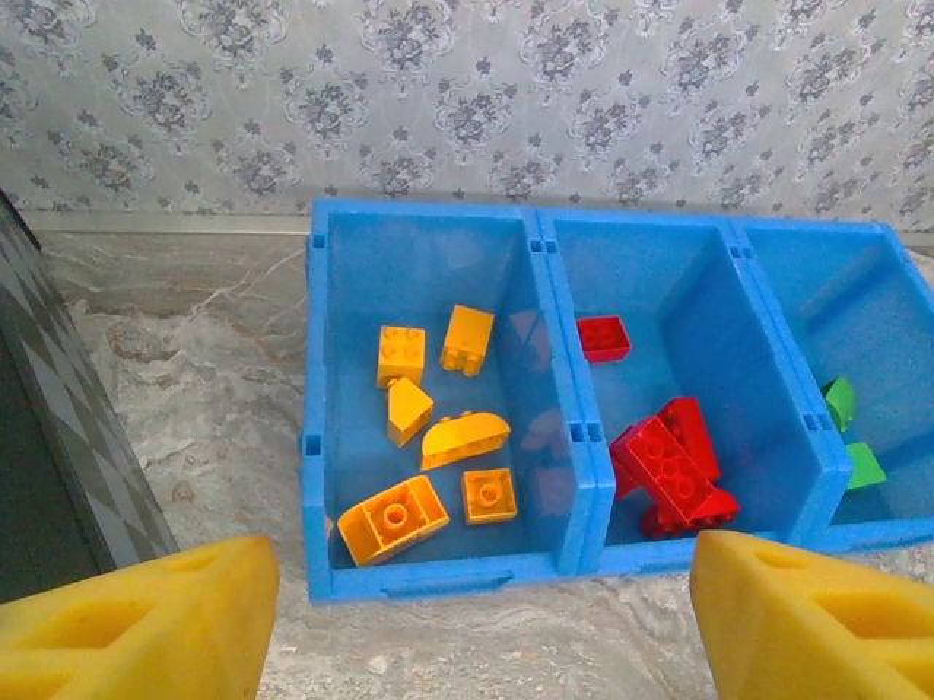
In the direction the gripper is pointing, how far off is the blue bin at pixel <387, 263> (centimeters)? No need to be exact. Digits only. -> 33
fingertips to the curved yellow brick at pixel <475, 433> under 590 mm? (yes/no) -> Yes.
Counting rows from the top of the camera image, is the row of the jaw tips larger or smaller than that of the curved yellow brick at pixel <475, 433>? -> Larger.
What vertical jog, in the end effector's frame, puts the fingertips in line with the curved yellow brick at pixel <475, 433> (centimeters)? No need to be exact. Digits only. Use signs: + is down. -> 15
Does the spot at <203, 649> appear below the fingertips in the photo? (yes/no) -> Yes.
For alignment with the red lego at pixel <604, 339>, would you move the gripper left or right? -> right
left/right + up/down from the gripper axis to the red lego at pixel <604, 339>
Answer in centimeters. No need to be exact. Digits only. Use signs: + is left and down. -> [-10, 12]
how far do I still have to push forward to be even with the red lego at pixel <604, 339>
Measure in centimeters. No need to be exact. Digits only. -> 36
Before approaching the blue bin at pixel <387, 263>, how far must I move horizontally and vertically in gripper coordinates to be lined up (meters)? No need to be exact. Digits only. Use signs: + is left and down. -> [0.07, 0.05]
